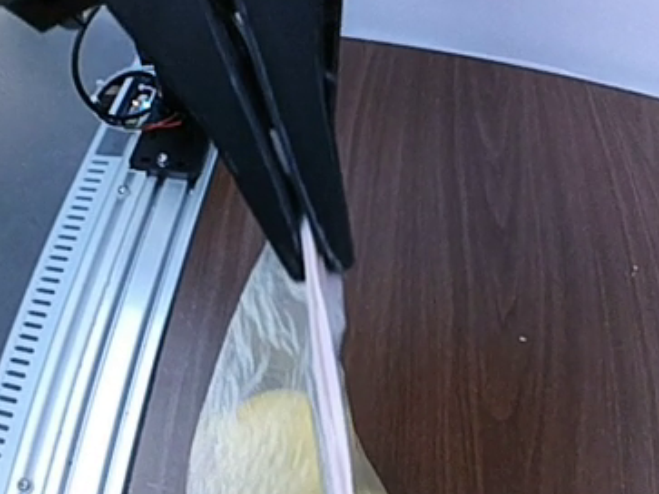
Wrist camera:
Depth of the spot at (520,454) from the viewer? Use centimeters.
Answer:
43.3cm
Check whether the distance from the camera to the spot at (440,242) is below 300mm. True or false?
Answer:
false
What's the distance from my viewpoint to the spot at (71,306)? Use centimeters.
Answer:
47.5cm
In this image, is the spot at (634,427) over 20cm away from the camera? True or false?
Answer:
true
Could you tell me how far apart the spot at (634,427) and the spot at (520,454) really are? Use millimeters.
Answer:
108mm
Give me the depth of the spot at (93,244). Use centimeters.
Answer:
50.9cm
